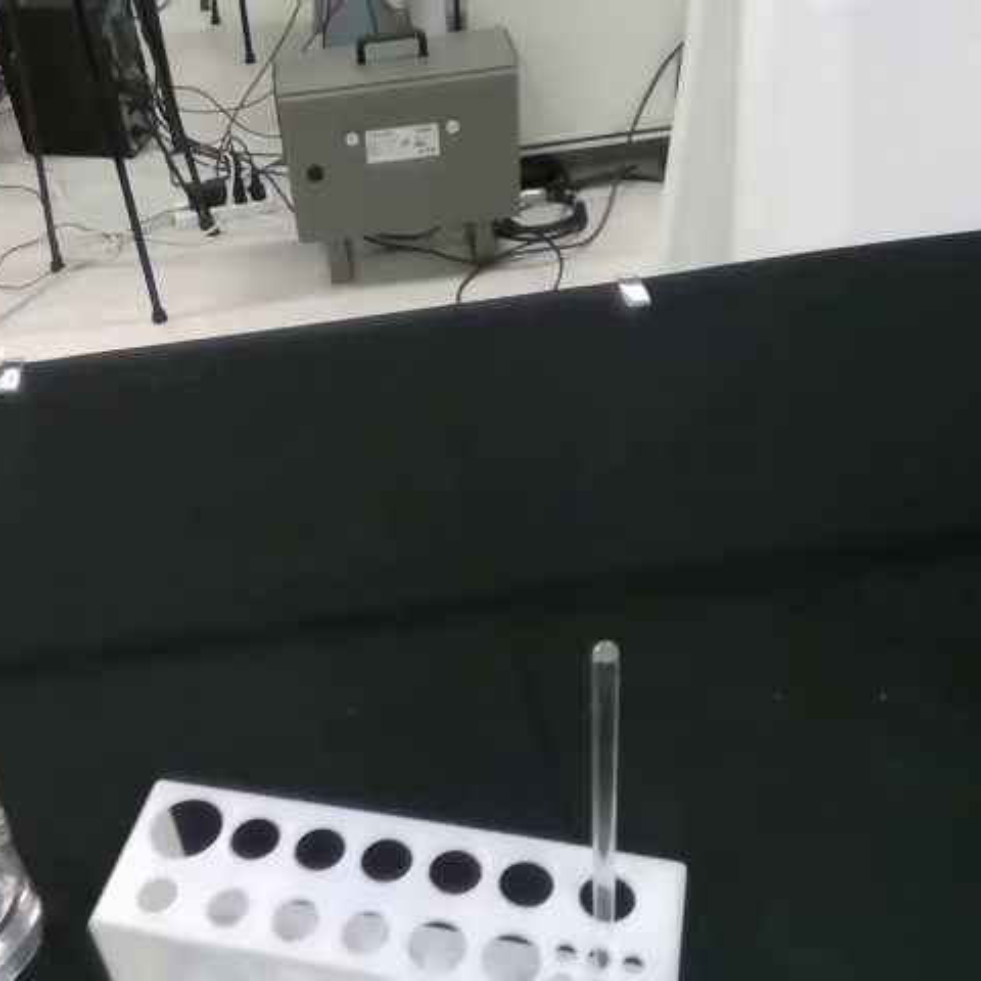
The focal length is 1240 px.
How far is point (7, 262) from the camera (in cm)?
272.5
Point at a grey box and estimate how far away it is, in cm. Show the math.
Pixel: (397, 142)
Edge pixels: (284, 150), (518, 121)
Size in the image = √((518 − 284)² + (150 − 121)²) = 236 px
Real size ≈ 43.3 cm
Distance = focal length × real size ÷ size in the image = 1240 × 43.3 ÷ 236 = 227.5 cm
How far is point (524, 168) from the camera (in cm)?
266.5
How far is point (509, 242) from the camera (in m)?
2.58
